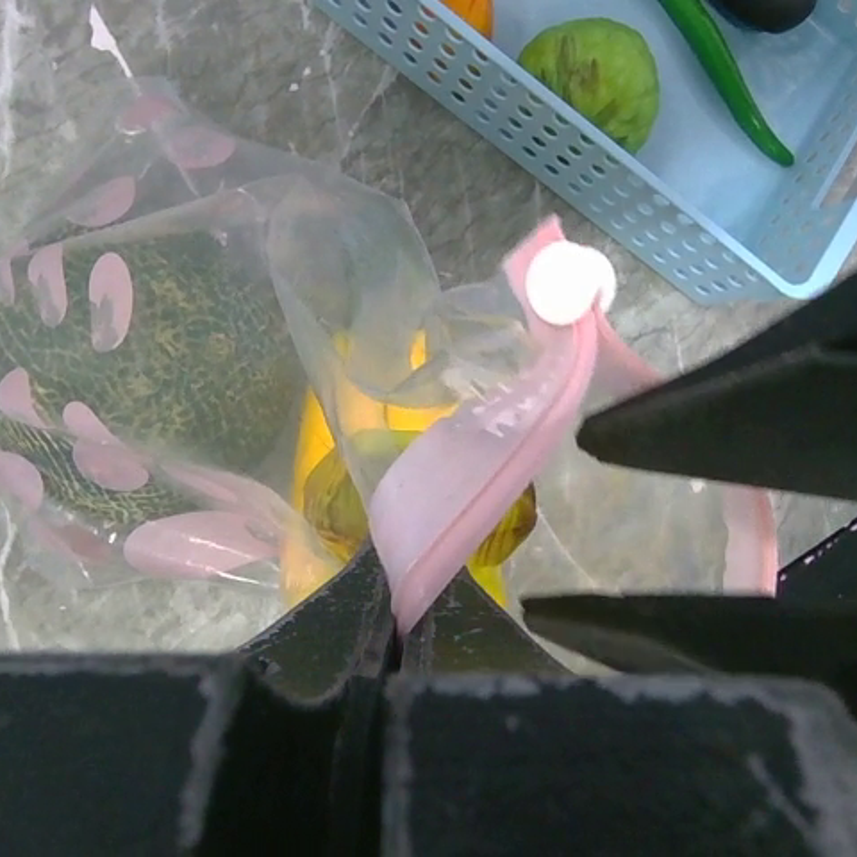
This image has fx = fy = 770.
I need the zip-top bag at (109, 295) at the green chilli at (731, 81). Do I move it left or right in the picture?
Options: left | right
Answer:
right
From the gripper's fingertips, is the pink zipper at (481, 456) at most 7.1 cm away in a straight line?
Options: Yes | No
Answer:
Yes
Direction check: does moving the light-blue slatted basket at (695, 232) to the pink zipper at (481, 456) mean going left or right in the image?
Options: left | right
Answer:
left
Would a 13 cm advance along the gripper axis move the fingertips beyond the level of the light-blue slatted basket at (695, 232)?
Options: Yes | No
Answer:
No
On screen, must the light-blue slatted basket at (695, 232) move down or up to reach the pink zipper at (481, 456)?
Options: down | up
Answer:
down
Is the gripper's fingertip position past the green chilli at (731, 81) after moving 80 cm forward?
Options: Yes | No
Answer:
Yes
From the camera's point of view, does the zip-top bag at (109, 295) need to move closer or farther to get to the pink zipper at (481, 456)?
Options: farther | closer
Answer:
closer
